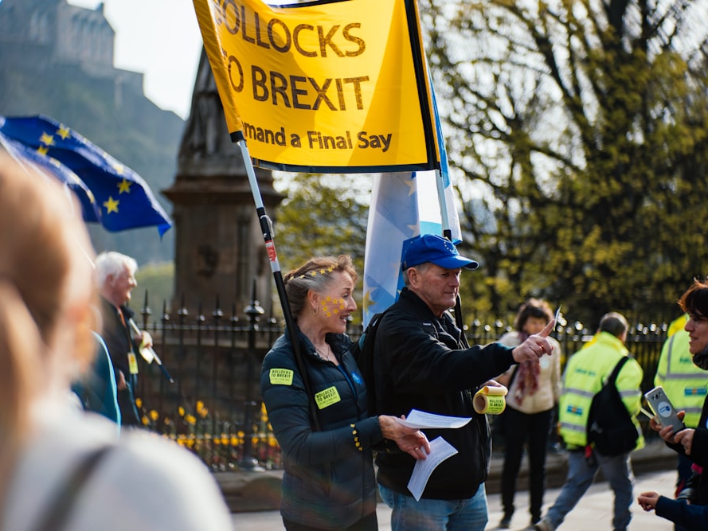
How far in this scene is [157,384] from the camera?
34.2 feet

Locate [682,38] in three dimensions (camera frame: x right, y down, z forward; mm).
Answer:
(5867, -4048, 17150)

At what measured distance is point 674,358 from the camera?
6051 mm

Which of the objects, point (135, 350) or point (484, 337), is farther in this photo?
point (484, 337)

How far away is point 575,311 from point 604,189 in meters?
2.26

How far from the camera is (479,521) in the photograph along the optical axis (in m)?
3.87

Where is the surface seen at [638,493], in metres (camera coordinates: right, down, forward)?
(2.76, 2.21, 9.33)

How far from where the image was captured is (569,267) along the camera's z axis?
16.9 meters

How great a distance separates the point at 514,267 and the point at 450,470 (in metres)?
13.6

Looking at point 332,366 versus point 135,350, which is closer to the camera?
point 332,366

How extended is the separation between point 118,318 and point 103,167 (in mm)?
2909

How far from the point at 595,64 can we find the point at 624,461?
11169 mm

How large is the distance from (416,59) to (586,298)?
12677mm

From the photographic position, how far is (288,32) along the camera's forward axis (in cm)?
458

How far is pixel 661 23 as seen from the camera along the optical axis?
17214mm

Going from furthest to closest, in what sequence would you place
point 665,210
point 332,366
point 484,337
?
point 665,210 → point 484,337 → point 332,366

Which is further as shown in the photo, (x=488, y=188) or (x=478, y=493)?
(x=488, y=188)

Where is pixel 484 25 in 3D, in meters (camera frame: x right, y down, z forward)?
(2.31, -4.25, 17.02)

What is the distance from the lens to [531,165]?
1686cm

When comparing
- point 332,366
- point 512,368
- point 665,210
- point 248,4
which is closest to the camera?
point 332,366

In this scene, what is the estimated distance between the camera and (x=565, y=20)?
56.5 ft

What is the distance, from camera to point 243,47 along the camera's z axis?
4.37 metres

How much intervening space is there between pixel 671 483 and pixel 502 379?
351 centimetres
